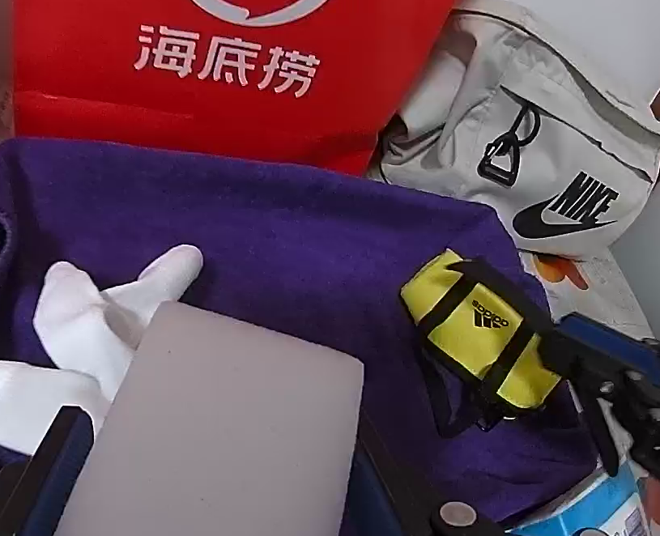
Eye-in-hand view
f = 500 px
which is deeper pixel <323, 340> or pixel <9, 446>
(A) pixel <9, 446> (B) pixel <323, 340>
B
which is deeper pixel <301, 163> or pixel <125, 78>
(A) pixel <125, 78> (B) pixel <301, 163>
B
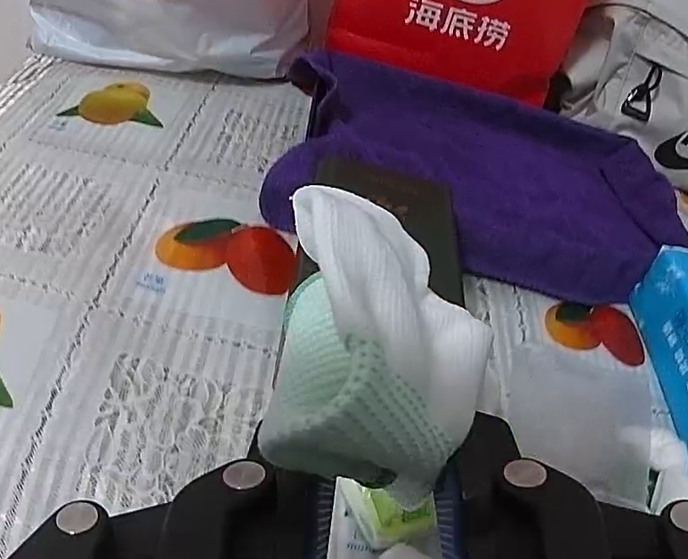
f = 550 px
which is deeper pixel <178, 267> or pixel <665, 520>
(A) pixel <178, 267> (B) pixel <665, 520>
A
which is deeper pixel <433, 100> or pixel <240, 187>
(A) pixel <433, 100> (B) pixel <240, 187>
A
